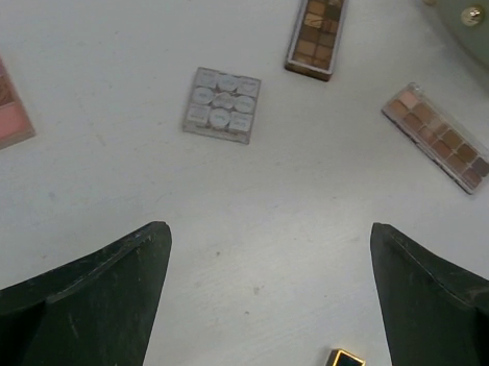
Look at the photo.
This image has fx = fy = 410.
**From the camera, how far is the gold knob located at (472, 16)?**
About 17.0 in.

**how long the brown eyeshadow palette located at (435, 132) is?**
Around 5.1 in, longest side.

**distance from camera to the brown eyeshadow palette located at (435, 132)?**
It's roughly 17.1 in from the lens.

